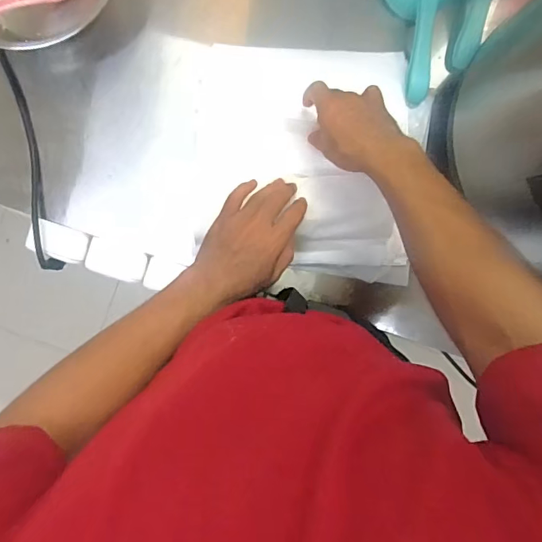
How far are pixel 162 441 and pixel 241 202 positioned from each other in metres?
0.322

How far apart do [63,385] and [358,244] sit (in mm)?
368

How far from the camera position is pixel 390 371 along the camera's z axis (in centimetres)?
35.3

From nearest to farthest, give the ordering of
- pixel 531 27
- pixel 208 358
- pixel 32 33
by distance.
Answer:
pixel 208 358 → pixel 531 27 → pixel 32 33

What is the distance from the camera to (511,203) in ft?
1.600

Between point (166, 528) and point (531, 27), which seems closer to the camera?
point (166, 528)

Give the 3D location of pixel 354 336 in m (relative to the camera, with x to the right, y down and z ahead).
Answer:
(0.073, 0.056, 0.412)

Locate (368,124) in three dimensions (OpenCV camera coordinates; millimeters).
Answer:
(107, -162, 494)

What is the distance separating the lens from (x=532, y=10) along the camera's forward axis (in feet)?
1.475

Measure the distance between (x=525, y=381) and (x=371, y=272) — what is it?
0.969 ft

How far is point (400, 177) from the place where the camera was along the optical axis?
43.9 cm

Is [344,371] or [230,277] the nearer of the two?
[344,371]

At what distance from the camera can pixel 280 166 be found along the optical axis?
0.596 metres

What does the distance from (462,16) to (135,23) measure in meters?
0.468

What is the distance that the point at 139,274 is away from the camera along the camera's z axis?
0.607 metres

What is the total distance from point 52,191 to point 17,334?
97.9 cm

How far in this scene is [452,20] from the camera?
59.0cm

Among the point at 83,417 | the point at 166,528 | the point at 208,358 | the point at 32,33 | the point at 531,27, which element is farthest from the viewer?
the point at 32,33

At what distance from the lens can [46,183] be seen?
591 mm

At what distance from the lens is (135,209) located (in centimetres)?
60.4

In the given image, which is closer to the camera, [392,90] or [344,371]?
[344,371]

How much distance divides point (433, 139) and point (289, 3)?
0.399 meters

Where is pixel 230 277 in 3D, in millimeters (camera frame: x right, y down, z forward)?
(-44, 5, 489)
